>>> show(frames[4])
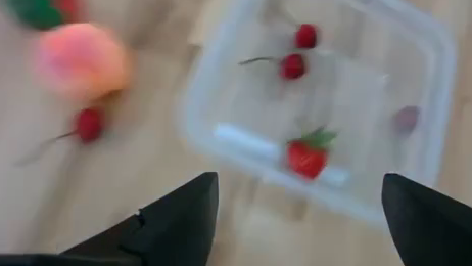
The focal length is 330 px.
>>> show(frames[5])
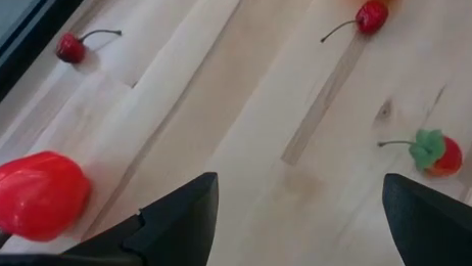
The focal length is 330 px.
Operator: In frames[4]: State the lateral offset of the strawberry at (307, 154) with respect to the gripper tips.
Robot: 1.7 cm to the right
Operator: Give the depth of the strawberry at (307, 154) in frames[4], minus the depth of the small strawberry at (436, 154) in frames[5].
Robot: 4.6 cm
